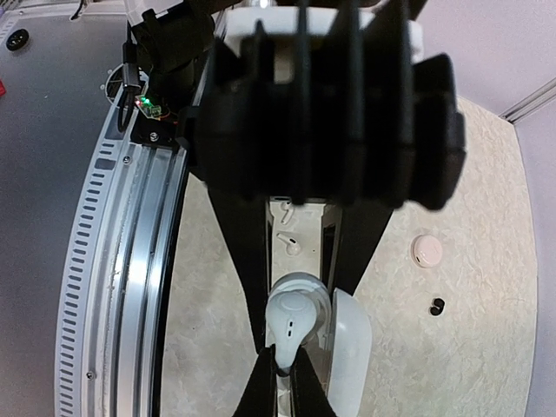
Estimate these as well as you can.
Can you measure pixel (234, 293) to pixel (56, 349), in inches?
9.6 inches.

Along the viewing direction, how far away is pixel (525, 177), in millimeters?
527 millimeters.

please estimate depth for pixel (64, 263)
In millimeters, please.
295 millimeters.

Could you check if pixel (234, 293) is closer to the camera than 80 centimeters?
Yep.

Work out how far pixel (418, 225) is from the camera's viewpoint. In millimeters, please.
417 millimeters.

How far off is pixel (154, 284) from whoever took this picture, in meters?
0.318 meters.

